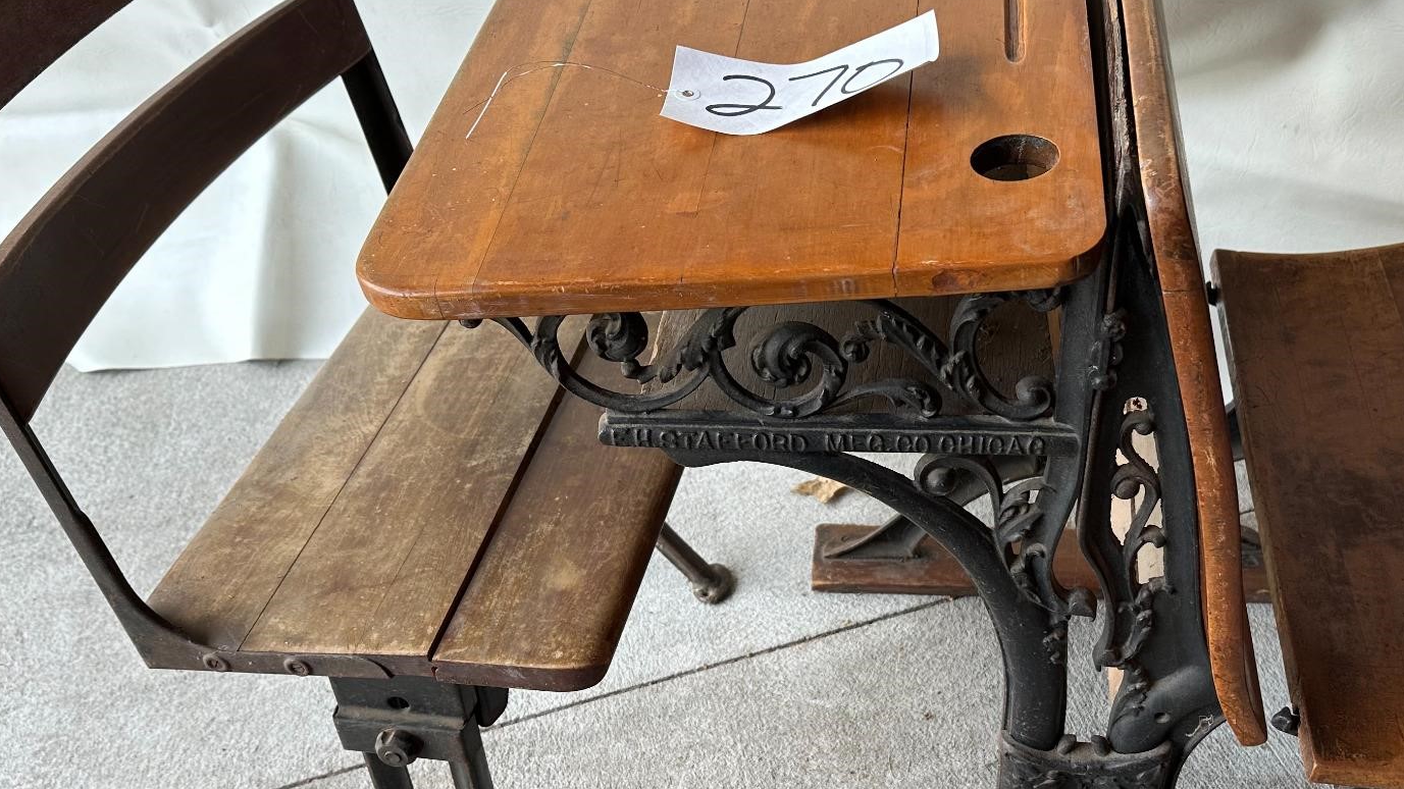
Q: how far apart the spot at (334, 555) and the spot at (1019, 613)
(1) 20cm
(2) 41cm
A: (2)
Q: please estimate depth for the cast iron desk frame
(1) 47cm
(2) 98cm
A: (2)
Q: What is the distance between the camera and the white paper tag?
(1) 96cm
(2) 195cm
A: (1)
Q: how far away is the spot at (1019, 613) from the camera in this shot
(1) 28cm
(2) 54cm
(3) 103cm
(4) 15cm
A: (3)
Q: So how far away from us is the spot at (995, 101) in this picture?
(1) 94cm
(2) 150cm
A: (1)
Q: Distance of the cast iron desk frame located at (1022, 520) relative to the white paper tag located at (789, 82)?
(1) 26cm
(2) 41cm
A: (1)
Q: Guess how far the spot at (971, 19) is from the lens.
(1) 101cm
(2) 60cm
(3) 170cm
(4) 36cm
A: (1)
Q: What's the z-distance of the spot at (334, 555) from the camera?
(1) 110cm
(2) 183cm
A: (1)
